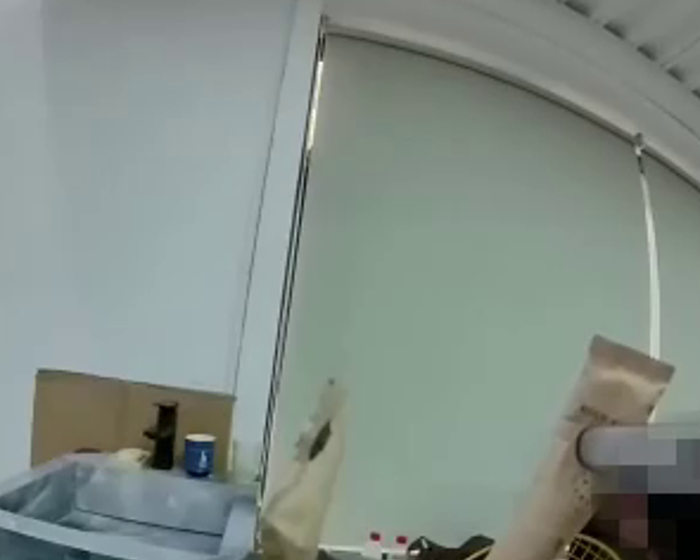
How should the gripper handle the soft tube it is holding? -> Gently, without squeezing it hard
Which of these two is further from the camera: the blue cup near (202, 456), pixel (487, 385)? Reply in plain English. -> Of the pair the blue cup near (202, 456) and pixel (487, 385), the one farther out is pixel (487, 385).
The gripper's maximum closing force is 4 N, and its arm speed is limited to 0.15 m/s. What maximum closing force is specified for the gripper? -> 4 N
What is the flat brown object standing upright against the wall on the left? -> A piece of cardboard
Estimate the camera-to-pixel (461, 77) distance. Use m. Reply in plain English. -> Looking through the camera, pixel (461, 77) is about 1.71 metres away.
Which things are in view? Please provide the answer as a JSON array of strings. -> ["tube", "basin", "tap", "blue cup", "cardboard", "roller blinds", "bottles with red caps", "yellow basket", "pale packet"]
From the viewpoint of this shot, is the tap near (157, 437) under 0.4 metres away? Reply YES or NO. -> NO
